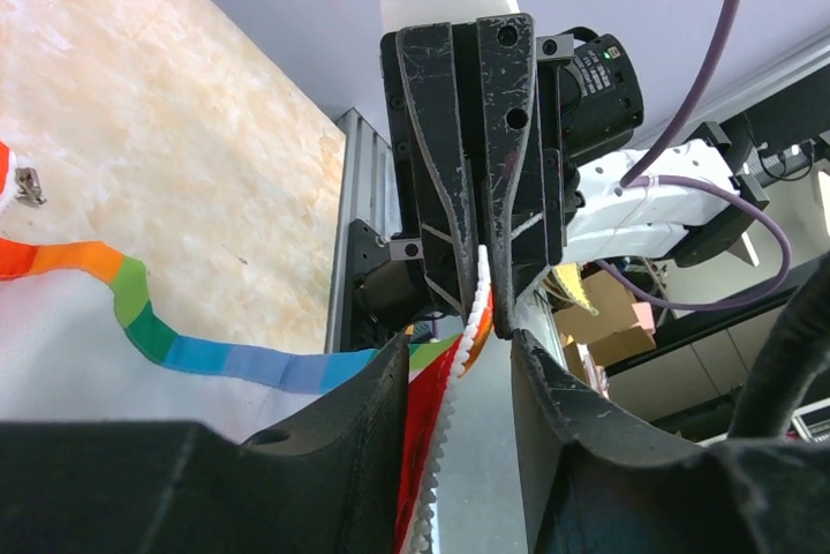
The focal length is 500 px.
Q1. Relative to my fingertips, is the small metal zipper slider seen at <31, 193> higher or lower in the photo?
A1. higher

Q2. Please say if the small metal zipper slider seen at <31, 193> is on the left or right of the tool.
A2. left

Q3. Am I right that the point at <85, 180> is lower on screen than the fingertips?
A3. no

